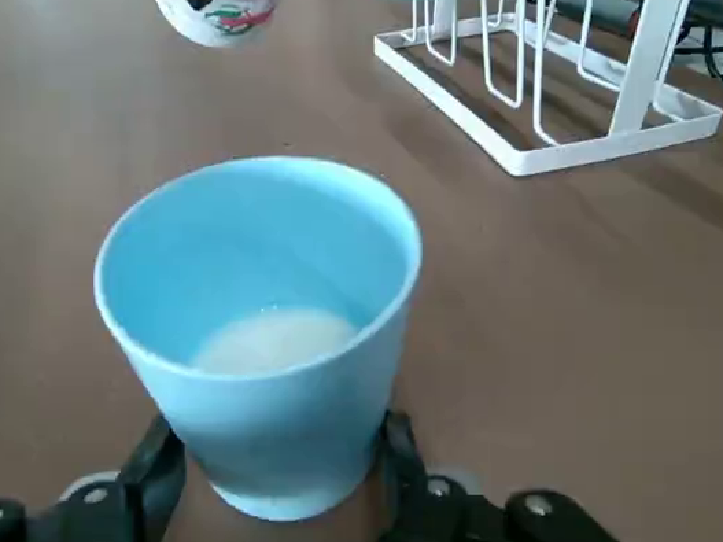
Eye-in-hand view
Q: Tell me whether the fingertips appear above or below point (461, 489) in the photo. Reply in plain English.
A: In the photo, the fingertips are above point (461, 489).
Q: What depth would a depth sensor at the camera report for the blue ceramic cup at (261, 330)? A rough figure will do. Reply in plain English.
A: That's 16 centimeters.
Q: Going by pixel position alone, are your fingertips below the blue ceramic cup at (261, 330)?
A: Yes.
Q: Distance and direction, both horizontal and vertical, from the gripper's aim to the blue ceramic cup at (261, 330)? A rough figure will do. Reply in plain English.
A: 1 centimeter left and 3 centimeters up, then it's aligned.
